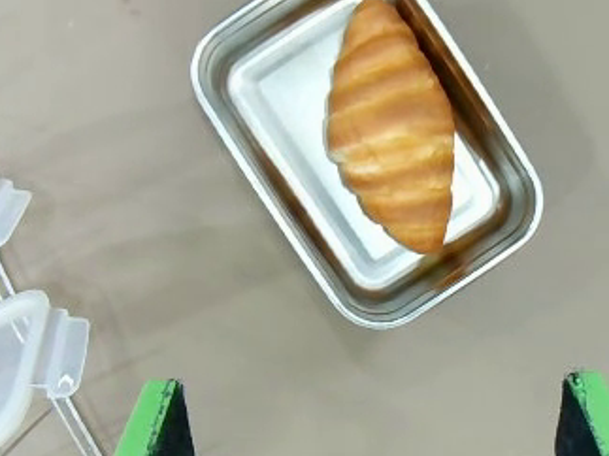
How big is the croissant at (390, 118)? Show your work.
Real size ~ 12.9 cm
Edges: (390, 6), (390, 236)
Size in the image = 236 - 6 = 230 px
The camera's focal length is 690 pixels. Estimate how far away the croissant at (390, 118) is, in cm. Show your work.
Distance = focal length * real size / size in the image = 690 * 12.9 / 230 = 38.7 cm
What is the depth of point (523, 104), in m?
0.405
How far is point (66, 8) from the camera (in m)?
0.392
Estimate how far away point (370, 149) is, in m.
0.361
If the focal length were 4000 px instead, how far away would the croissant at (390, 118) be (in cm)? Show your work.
Distance = focal length * real size / size in the image = 4000 * 12.9 / 230 = 224.3 cm
